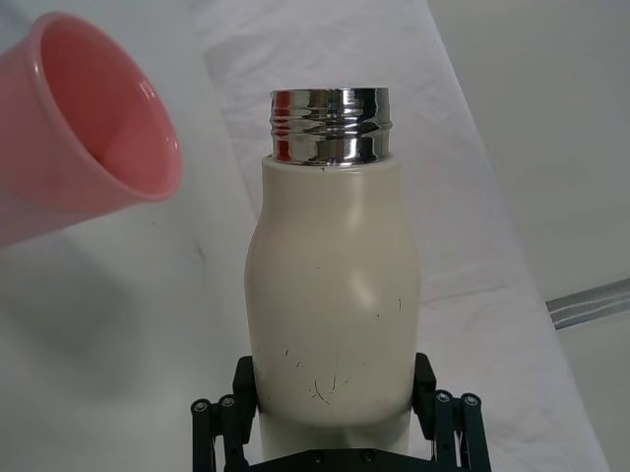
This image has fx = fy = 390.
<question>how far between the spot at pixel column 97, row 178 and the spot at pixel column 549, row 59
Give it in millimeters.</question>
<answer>797 mm</answer>
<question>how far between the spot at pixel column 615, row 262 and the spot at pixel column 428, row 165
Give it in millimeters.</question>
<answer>425 mm</answer>
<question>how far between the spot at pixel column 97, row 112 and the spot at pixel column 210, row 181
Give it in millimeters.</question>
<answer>237 mm</answer>
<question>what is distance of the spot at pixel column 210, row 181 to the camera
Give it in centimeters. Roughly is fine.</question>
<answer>40 cm</answer>
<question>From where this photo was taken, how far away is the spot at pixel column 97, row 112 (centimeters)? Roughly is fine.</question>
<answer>16 cm</answer>
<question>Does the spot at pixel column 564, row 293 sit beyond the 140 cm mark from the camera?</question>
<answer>No</answer>
